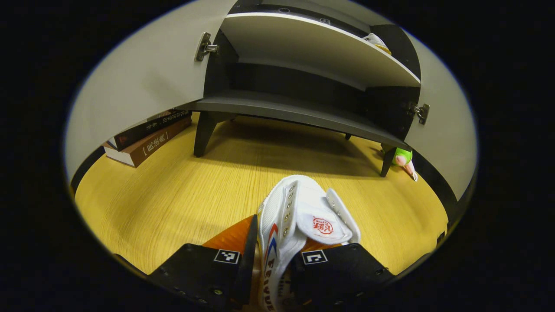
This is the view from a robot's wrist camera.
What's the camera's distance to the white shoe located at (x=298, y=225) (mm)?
About 101 mm from the camera.

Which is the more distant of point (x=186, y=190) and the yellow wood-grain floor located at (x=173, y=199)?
Point (x=186, y=190) is more distant.

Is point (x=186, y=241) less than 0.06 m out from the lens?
Nope

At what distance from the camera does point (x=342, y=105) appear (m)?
It's 0.418 m away.

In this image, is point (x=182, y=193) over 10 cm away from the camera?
Yep

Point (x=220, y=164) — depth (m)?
Somewhere near 0.238 m.

